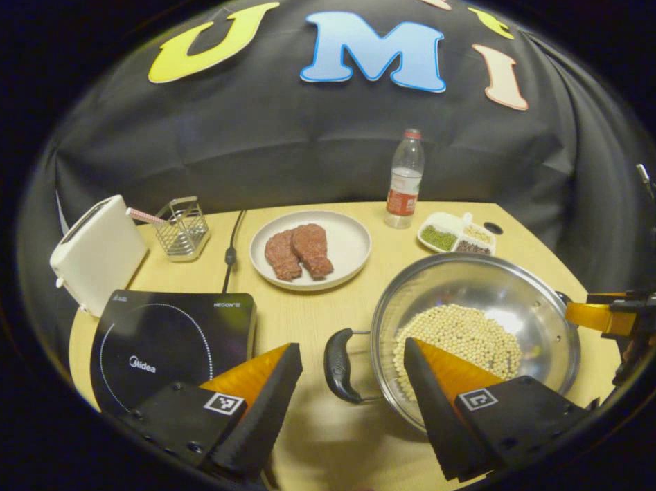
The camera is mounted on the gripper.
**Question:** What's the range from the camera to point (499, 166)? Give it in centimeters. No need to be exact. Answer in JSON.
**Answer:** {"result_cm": 49}

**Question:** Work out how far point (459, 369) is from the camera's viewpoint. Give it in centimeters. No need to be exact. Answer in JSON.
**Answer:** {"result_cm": 9}

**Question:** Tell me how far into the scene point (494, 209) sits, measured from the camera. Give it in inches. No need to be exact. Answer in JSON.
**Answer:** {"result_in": 21}

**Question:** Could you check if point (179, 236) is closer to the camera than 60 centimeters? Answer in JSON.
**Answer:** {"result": true}

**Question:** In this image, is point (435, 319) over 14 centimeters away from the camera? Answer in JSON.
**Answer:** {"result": true}

